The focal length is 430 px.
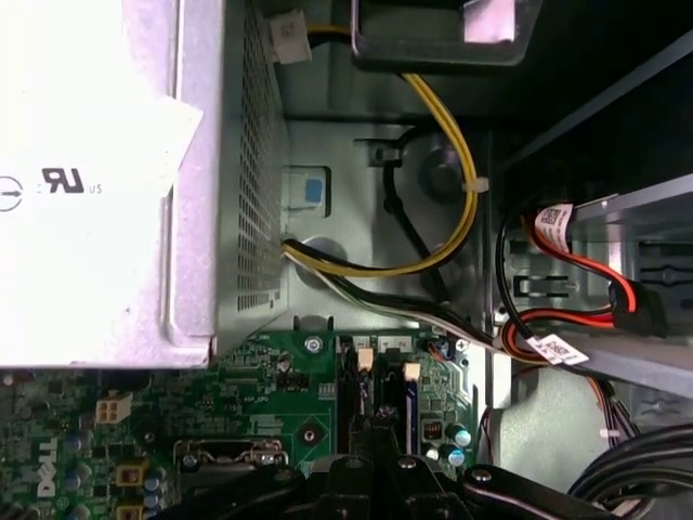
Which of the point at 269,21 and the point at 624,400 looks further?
the point at 624,400

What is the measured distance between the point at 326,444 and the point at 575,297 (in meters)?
0.147

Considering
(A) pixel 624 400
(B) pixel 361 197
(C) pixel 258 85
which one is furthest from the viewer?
(B) pixel 361 197

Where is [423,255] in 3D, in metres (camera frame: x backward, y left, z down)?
(-0.220, -0.040, -0.006)

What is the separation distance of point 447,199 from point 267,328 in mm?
114

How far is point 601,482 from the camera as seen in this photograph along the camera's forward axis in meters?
0.164

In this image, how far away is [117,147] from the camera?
0.220 ft

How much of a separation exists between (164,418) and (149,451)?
0.053 ft

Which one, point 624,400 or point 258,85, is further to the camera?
point 624,400

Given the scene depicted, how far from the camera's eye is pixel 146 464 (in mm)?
198

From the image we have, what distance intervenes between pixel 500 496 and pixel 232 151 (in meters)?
0.089

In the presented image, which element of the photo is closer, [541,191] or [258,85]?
[258,85]

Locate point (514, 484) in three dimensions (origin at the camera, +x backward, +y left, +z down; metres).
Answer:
(-0.094, -0.038, 0.048)

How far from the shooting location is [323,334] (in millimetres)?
209

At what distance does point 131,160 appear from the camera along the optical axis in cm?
6.7

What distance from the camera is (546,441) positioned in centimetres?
22.8

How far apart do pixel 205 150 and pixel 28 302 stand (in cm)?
3.6

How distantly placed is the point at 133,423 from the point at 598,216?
0.215 meters

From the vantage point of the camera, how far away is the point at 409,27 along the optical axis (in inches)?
2.97

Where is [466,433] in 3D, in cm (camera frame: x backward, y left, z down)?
(-20.3, -5.7, 8.0)

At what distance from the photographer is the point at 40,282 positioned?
0.215 feet

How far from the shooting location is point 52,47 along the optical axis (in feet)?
0.220

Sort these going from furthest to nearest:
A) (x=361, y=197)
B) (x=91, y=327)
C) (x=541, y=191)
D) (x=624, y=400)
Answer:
(x=361, y=197) > (x=624, y=400) > (x=541, y=191) > (x=91, y=327)
